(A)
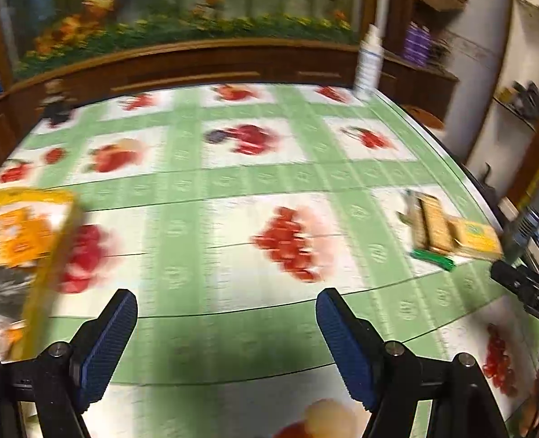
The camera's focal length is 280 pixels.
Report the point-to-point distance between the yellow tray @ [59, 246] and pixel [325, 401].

0.259 meters

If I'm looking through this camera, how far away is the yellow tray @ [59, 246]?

0.200 meters

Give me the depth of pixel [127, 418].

0.141 meters

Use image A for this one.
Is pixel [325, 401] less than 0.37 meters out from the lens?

Yes

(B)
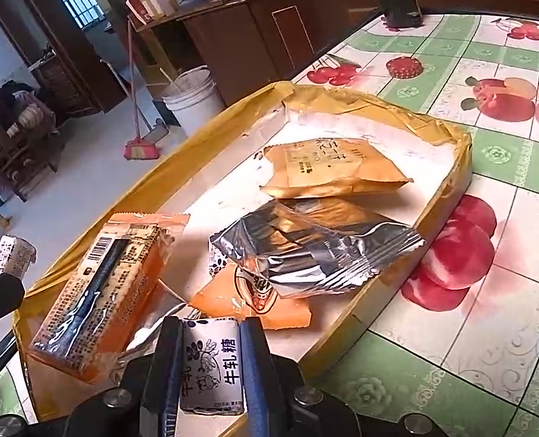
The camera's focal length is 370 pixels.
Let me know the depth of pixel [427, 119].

0.220 meters

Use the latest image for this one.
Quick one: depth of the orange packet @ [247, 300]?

0.185 meters

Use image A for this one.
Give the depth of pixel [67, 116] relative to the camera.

0.431 meters

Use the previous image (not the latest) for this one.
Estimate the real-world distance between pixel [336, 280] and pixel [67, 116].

0.569 meters

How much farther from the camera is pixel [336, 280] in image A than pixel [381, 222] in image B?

0.079 meters

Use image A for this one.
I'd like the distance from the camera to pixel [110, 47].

0.885 meters

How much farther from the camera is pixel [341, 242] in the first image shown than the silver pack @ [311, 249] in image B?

0.115 meters

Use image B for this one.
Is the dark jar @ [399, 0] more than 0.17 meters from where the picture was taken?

Yes

